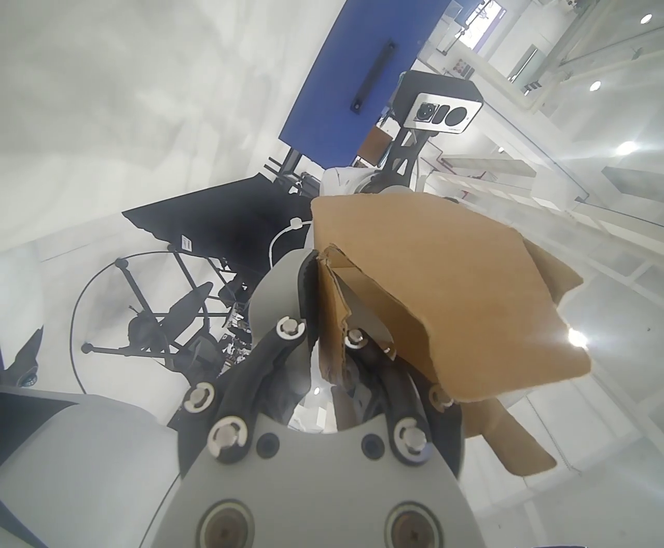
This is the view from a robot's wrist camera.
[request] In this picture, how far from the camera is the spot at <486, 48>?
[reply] 4.58 meters
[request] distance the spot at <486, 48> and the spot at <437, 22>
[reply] 6.55 meters
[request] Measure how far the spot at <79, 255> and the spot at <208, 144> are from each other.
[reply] 1.22 meters
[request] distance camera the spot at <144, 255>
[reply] 1.56 meters
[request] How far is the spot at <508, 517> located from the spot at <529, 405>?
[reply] 1.99 meters
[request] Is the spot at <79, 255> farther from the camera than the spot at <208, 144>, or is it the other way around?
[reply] the spot at <79, 255>
